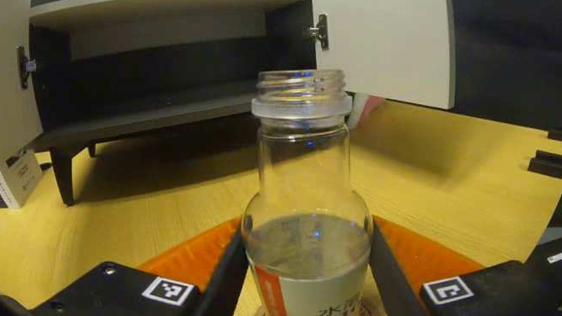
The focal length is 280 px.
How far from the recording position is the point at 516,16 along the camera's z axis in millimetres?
337

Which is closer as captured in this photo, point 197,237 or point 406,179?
point 197,237

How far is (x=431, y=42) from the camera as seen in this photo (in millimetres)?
225

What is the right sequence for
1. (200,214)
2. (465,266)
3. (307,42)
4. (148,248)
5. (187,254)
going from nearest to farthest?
1. (465,266)
2. (187,254)
3. (148,248)
4. (200,214)
5. (307,42)

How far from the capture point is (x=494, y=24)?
393 millimetres

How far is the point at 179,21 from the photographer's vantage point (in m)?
0.519

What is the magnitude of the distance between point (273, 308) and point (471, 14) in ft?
2.293

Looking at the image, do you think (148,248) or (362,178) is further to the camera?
(362,178)

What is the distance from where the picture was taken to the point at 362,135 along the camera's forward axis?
54.7 centimetres

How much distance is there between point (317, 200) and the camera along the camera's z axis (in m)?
0.109

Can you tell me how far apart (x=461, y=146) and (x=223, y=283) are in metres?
0.487

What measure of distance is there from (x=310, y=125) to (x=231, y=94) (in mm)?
401

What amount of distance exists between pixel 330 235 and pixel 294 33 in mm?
486

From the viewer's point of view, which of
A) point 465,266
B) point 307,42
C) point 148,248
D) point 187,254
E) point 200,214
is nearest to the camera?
point 465,266

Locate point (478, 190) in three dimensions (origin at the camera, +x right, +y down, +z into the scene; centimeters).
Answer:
(26.0, 6.6, 29.8)

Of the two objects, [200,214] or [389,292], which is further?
[200,214]

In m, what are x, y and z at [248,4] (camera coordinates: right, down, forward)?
(-0.074, -0.341, 0.462)

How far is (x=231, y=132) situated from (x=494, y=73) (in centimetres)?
64.5

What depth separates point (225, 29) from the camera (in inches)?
22.64

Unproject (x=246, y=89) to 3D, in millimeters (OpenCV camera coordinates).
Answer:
(-68, -146, 502)

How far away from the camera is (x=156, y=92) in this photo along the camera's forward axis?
55.9cm

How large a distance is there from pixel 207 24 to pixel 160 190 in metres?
0.432

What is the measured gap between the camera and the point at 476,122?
0.523m
